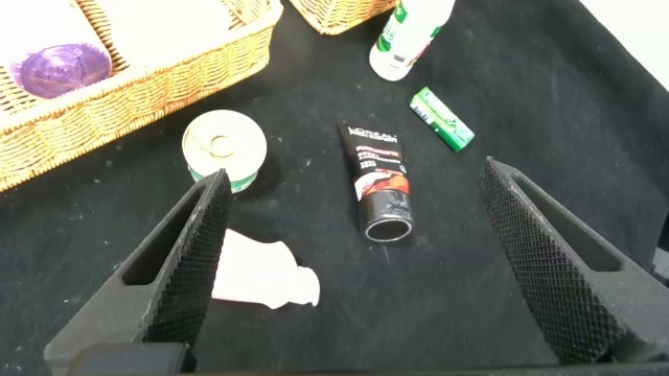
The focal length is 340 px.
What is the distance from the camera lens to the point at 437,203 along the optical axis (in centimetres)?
35.8

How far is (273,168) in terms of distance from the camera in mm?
317

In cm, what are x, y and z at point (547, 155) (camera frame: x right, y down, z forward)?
(28.9, -4.2, 44.2)

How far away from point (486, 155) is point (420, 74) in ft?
0.425

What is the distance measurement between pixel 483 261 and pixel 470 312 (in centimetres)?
5.6

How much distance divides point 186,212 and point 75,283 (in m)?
0.206

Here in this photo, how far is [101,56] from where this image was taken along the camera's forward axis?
0.855 ft

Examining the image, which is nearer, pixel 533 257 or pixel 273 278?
pixel 533 257

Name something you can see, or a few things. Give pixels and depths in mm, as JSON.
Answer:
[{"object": "pink bottle", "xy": [256, 284], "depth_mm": 247}]

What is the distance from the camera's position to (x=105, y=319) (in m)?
0.066

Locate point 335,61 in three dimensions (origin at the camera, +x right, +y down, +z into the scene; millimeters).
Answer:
(8, -147, 393)

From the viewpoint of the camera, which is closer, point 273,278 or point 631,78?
point 273,278

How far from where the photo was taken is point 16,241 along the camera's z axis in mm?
236

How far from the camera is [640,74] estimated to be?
1.938 feet

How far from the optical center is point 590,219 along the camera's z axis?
0.417 m

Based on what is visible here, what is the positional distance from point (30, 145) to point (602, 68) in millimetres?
764

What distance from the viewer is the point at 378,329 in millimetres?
285

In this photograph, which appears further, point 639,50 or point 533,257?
point 639,50
